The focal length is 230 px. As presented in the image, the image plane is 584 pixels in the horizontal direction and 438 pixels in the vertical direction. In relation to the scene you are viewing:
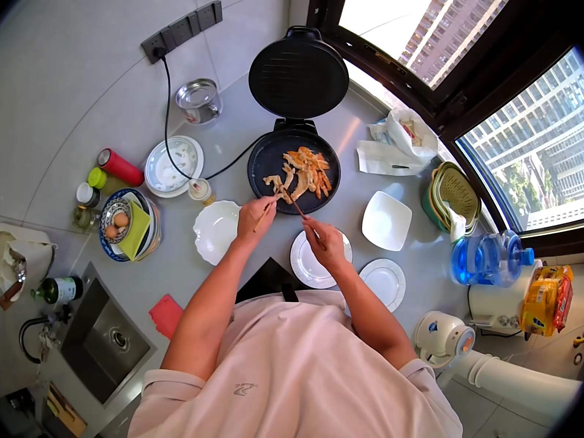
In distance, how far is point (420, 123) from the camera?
2.117ft

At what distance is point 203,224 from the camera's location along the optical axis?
62.2 centimetres

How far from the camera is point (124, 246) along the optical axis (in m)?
0.524

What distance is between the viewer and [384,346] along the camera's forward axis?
380 mm

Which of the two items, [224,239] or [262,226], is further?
[224,239]

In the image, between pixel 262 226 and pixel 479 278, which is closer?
pixel 262 226

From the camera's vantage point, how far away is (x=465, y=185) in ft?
2.112

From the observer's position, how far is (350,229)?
695 mm

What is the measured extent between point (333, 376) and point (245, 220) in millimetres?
375

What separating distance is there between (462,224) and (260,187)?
65.6 cm

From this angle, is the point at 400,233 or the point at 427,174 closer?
the point at 400,233

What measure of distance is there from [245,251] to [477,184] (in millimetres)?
783

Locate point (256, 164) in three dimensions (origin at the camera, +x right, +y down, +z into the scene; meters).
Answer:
(-0.109, -0.167, 0.675)

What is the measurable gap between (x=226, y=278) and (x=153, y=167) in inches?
19.48

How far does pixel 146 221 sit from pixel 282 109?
20.44 inches

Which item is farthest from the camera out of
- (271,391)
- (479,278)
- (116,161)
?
(479,278)

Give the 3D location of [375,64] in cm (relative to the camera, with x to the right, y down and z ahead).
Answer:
(32.1, -57.6, 64.8)

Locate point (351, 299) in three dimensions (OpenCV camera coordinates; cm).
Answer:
(13.6, 18.2, 47.4)

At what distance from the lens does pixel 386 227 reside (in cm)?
65.5

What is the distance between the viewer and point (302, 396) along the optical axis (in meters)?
0.203

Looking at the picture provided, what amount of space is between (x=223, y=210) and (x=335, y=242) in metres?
0.340

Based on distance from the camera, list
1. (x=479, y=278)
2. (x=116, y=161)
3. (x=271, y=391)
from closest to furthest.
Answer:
(x=271, y=391), (x=116, y=161), (x=479, y=278)

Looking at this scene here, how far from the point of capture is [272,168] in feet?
2.201
